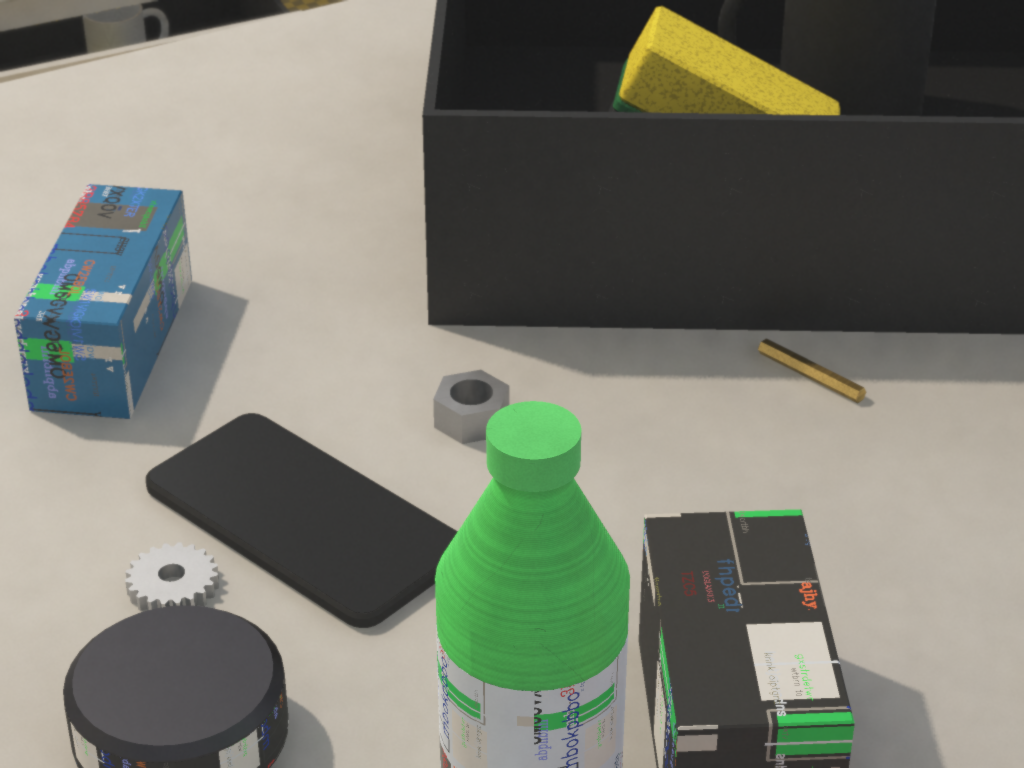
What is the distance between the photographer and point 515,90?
127.0 cm

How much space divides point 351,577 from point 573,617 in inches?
9.57

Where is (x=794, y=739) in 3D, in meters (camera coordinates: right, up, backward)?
(0.100, -0.126, -0.766)

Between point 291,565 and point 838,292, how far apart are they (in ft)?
1.037

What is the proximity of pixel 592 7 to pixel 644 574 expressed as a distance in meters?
0.531

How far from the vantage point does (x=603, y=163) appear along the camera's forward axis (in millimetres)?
1022

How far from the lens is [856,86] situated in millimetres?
1182

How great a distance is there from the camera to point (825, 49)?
3.857 ft

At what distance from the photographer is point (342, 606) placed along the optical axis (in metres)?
0.901

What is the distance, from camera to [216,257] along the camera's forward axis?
113.1cm

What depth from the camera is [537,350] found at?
106.3cm

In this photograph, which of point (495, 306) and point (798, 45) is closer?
point (495, 306)

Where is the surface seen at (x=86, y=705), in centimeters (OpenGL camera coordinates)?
(-16.1, -12.2, -81.7)

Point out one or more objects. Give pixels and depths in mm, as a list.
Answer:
- bottle [532,610]: 686 mm
- box [104,301]: 1000 mm

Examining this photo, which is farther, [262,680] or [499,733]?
[262,680]

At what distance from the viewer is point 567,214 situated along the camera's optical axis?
1.040 m

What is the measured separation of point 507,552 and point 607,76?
0.647 metres

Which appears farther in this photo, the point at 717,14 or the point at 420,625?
the point at 717,14
